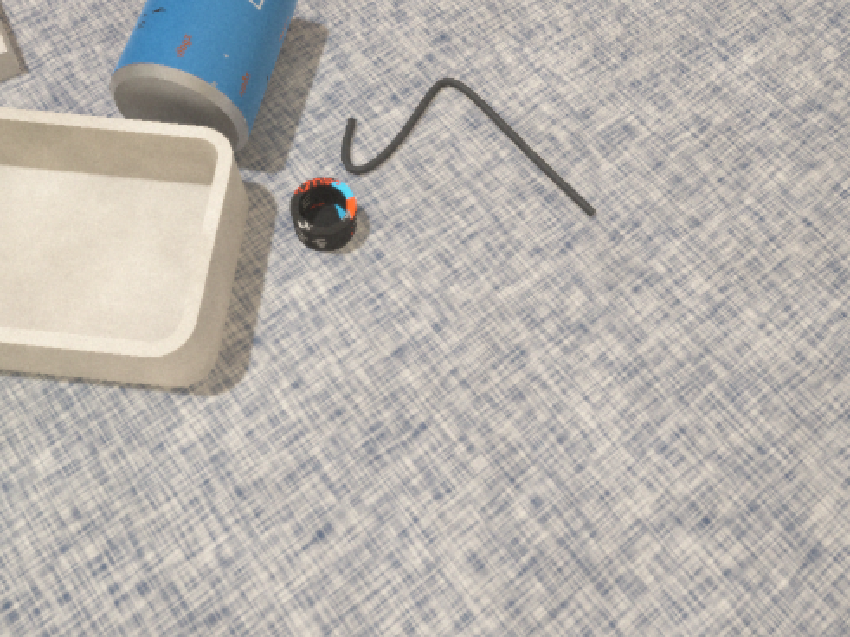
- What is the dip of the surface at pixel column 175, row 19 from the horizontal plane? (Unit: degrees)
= 4
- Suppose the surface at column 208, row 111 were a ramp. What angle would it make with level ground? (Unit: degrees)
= 90
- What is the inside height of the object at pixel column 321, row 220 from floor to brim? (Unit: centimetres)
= 2
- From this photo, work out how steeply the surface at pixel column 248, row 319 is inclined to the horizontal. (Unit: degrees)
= 0
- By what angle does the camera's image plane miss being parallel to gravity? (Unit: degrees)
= 68
